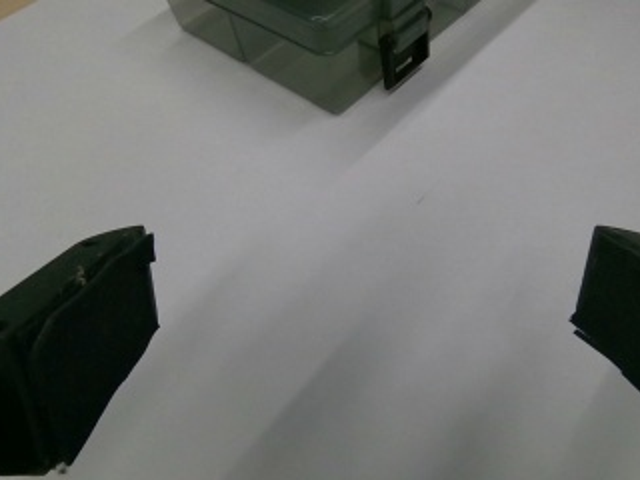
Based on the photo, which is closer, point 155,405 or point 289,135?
point 155,405

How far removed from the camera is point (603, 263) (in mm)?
81

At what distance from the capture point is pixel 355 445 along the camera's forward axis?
121 mm

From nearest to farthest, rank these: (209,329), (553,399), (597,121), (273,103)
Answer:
(553,399) → (209,329) → (597,121) → (273,103)

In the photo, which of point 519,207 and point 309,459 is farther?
point 519,207

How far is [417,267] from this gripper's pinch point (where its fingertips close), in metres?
0.041

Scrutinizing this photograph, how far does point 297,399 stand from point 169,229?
0.085 meters

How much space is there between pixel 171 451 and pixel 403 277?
0.089m

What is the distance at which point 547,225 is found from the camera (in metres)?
0.148

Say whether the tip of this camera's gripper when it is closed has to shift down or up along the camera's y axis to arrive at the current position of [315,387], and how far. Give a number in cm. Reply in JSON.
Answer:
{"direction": "down", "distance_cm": 4.2}

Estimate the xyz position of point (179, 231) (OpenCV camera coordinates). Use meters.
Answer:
(-0.055, -0.004, 0.171)

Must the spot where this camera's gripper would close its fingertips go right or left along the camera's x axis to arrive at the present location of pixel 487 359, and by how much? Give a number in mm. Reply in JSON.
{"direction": "right", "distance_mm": 36}

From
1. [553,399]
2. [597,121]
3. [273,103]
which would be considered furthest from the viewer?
[273,103]

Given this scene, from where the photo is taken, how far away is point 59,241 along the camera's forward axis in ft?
0.582

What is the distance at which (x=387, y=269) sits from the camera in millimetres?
149

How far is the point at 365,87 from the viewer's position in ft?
0.633

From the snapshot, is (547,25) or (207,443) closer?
(207,443)

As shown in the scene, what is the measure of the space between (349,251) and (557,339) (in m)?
0.072

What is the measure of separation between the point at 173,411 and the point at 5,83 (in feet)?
0.730

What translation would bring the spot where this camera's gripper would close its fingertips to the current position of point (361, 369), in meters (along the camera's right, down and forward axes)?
(-0.002, 0.037, 0.020)

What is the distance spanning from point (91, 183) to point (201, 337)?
96mm

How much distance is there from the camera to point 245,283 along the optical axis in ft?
0.505

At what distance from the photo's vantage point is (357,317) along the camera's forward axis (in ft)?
0.462

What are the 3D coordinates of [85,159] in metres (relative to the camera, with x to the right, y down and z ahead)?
(-0.108, -0.037, 0.202)

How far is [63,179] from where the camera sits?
0.646 ft

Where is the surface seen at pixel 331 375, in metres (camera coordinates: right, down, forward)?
(0.003, 0.041, 0.132)

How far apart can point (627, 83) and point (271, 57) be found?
0.158 m
